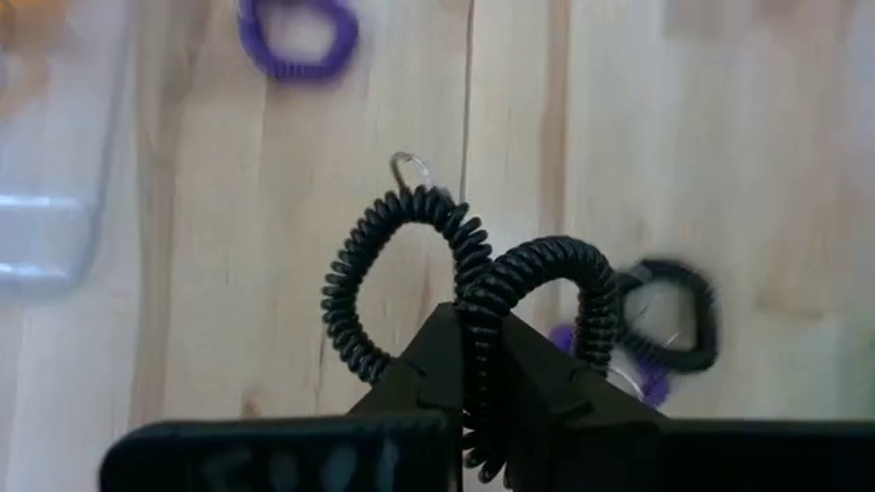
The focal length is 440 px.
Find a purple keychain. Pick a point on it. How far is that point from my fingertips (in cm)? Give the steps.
Where the fingertips would meet: pixel (482, 326), depth ≈ 11.0 cm
Purple keychain: pixel (287, 70), depth ≈ 20.0 cm
Forward = object depth - fingertip depth = 20.0 - 11.0 = 9.0 cm
Right of the fingertips ≈ -8.0 cm
Down from the fingertips ≈ -10.0 cm
Distance = sqrt(forward^2 + right^2 + down^2) = sqrt(9.0^2 + (-8.0)^2 + (-10.0)^2) = 15.7 cm
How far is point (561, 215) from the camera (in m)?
0.199
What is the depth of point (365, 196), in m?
0.199
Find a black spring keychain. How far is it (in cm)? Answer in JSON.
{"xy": [551, 258], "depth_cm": 9.8}
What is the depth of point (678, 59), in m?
0.211
